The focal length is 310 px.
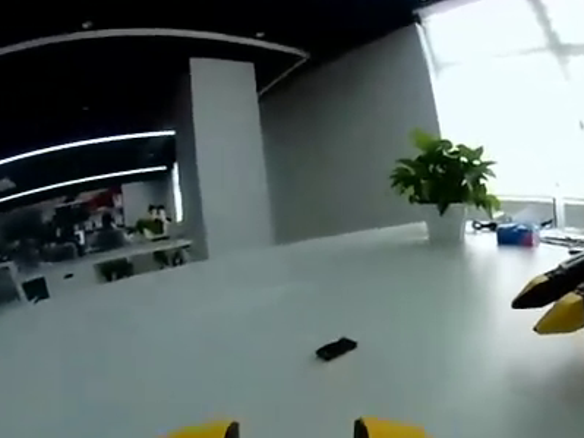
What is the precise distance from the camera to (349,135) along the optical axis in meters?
2.728

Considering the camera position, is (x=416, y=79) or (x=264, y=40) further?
(x=264, y=40)

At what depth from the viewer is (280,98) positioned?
3387mm

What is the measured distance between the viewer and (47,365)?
0.907 feet

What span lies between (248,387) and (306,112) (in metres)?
3.138

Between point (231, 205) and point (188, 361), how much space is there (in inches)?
103.59

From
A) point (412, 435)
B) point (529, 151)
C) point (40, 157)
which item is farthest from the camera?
point (40, 157)

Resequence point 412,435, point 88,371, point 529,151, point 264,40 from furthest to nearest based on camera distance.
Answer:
1. point 264,40
2. point 529,151
3. point 88,371
4. point 412,435

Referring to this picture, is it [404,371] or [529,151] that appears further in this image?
[529,151]

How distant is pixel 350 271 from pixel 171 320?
0.368 m

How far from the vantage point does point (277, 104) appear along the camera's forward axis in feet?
11.293

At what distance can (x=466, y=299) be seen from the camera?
38.5cm

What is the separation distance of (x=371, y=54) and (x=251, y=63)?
1.232 m

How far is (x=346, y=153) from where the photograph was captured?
2773mm

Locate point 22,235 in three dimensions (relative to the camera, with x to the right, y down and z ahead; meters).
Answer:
(-4.222, -0.012, 3.559)

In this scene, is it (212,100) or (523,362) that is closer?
(523,362)

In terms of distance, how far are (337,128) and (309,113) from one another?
0.409 m

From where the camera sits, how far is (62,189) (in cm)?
393.3

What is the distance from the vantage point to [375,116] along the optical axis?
2.490 meters

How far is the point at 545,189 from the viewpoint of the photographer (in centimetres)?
163.9

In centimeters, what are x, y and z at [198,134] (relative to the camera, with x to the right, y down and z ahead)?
(-83.6, -79.9, 269.1)

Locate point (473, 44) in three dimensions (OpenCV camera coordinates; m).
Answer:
(1.394, -1.459, 1.875)

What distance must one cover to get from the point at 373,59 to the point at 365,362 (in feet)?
8.992
